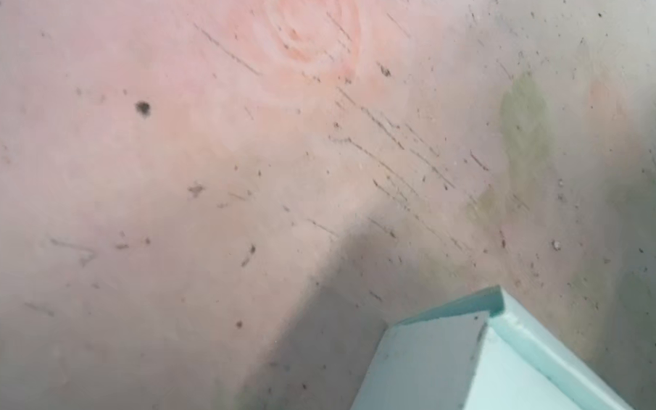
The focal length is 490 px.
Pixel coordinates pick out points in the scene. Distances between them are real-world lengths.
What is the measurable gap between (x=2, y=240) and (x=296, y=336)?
63mm

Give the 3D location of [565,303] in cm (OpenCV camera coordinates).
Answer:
(9.0, 3.5, 17.3)

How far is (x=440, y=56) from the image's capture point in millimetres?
177

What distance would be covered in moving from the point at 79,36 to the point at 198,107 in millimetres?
27

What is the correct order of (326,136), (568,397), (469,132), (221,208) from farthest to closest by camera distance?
1. (469,132)
2. (326,136)
3. (221,208)
4. (568,397)

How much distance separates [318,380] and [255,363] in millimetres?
17

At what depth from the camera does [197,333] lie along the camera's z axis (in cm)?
11.2

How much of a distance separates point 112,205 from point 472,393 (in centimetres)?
8.6

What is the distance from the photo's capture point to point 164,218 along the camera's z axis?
11.7 centimetres

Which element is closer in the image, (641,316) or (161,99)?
(161,99)

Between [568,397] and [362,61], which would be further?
[362,61]

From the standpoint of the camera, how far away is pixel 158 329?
10.9 cm

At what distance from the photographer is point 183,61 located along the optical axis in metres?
0.132

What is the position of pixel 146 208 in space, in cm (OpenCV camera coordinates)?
(-4.1, 0.2, 11.6)

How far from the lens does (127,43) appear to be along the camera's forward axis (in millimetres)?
127

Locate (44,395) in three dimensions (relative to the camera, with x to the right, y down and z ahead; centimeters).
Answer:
(-5.4, 3.5, 9.7)

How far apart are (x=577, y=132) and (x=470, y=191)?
0.075 m

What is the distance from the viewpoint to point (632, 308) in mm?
192

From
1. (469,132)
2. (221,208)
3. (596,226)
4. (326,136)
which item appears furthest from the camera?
(596,226)

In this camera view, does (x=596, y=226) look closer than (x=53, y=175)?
No

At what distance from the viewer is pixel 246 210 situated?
0.416 ft

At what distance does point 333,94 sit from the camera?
0.493ft

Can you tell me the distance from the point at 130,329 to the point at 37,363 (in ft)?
0.056
